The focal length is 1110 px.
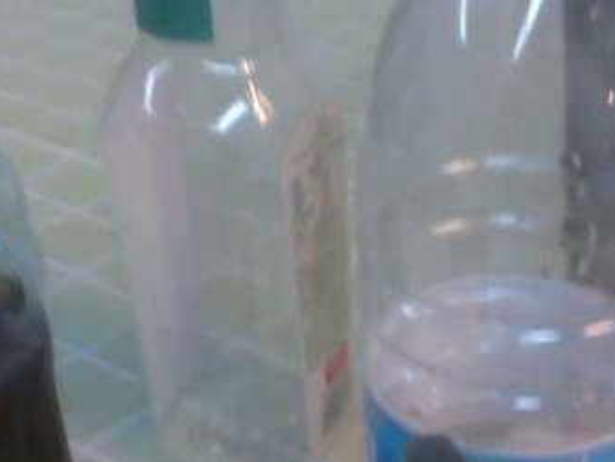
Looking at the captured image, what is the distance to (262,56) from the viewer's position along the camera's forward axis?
363 millimetres

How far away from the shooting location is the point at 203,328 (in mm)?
408

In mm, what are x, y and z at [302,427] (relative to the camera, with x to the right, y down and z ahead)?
(-2, 76, 426)

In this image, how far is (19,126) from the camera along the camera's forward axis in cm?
75.9

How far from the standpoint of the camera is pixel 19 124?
762mm

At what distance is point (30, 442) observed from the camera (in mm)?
294

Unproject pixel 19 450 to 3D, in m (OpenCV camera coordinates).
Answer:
(-0.075, 0.057, 0.290)

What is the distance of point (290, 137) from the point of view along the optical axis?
363 mm

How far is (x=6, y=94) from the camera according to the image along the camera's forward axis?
0.814 m

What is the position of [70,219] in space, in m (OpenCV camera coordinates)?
(-0.132, -0.006, 0.632)

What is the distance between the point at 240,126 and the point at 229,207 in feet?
0.101

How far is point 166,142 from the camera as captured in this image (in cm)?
35.8

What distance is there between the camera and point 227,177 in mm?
366
